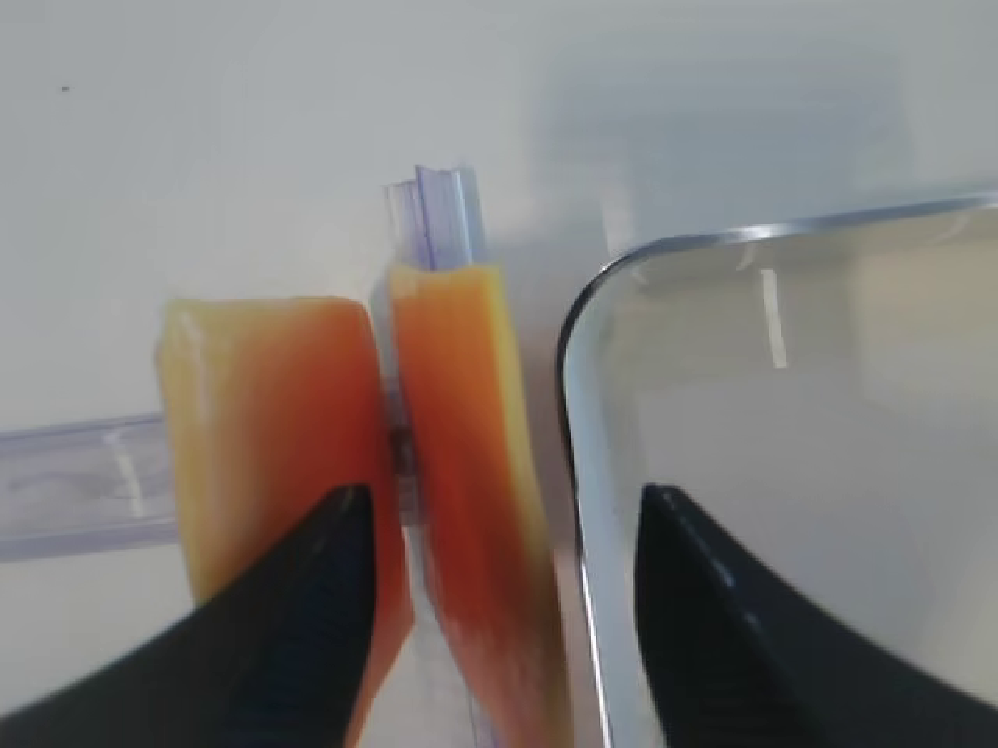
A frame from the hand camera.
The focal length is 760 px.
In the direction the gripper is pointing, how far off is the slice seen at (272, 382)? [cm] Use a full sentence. The approach-axis offset between the TCP and the slice seen at (272, 382) is 0.9 cm.
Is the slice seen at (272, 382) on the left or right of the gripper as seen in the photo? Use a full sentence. Measured against the claw, the slice seen at (272, 382) lies left.
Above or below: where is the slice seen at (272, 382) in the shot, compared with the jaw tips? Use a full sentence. The slice seen at (272, 382) appears above the jaw tips in the shot.
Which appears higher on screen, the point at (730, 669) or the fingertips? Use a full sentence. In the picture, the fingertips appear higher than the point at (730, 669).
